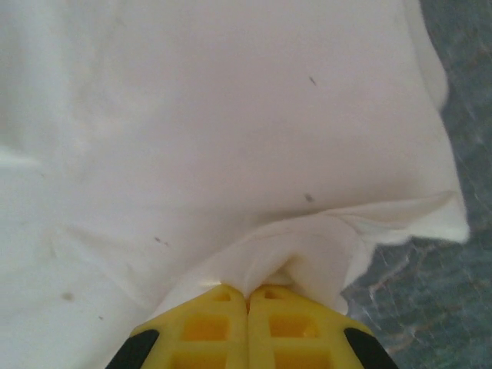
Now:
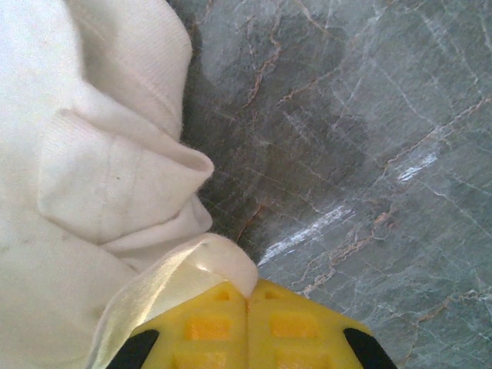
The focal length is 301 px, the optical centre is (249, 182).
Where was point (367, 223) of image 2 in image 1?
out of view
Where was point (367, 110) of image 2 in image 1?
out of view
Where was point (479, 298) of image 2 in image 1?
out of view
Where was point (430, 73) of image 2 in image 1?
out of view
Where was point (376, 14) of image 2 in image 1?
out of view
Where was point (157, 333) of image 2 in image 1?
on the gripper
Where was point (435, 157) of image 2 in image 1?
out of view
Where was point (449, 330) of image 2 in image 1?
out of view
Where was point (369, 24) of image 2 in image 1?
out of view
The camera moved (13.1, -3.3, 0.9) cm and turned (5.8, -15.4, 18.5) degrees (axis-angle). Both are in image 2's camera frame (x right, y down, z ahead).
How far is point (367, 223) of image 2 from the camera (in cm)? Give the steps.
Same point in image 1: out of view, so can't triangulate
Estimated depth ≈ 11.1 cm
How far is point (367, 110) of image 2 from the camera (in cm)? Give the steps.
Same point in image 1: out of view, so can't triangulate
Estimated depth ≈ 9.6 cm
